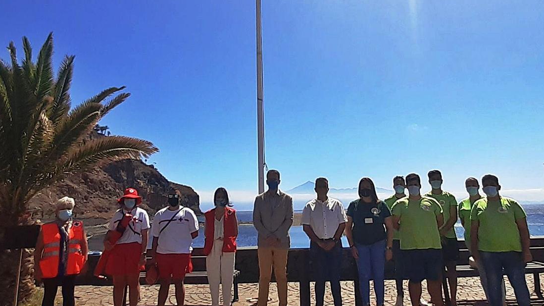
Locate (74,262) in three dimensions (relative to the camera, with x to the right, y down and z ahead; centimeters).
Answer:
(-254, 141, 458)

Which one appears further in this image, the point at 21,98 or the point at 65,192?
the point at 65,192

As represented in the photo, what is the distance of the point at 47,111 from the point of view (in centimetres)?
723

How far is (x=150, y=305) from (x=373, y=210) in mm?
4029

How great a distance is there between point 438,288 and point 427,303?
79cm

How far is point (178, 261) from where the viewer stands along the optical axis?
189 inches

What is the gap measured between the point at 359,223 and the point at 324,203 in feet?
1.83

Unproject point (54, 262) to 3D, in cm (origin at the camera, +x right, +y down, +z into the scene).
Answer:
(-271, 137, 444)

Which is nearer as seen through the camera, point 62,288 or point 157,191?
point 62,288

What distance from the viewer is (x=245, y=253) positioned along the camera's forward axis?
638 centimetres

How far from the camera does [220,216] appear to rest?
510cm

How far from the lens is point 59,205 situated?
4.63 m

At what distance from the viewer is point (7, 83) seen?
21.5 ft

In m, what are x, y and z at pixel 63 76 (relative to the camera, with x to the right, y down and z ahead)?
(-4.62, -1.68, 7.93)

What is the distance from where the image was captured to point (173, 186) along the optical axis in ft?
17.6

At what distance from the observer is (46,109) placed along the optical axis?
258 inches

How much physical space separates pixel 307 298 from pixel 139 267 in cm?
248

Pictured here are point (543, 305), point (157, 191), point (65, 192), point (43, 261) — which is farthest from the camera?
point (157, 191)

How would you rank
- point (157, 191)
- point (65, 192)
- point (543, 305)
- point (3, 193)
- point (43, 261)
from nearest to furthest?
point (43, 261)
point (543, 305)
point (3, 193)
point (65, 192)
point (157, 191)

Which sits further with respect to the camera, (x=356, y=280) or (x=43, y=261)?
(x=356, y=280)

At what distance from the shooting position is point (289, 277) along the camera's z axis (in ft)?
19.1

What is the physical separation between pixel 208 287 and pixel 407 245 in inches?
173

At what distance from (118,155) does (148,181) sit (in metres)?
76.3
